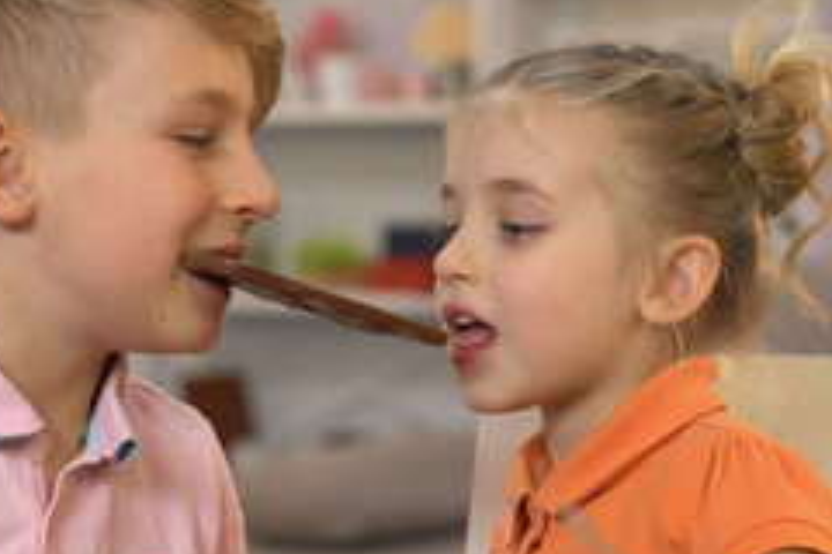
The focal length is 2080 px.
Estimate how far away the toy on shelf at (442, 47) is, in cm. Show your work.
Edges: (442, 0), (442, 96)
Actual size ~ 21.1 cm
Size in pixels = 96 - 0 = 96 px
Depth = focal length * actual size / size in pixels = 2080 * 21.1 / 96 = 457.2 cm
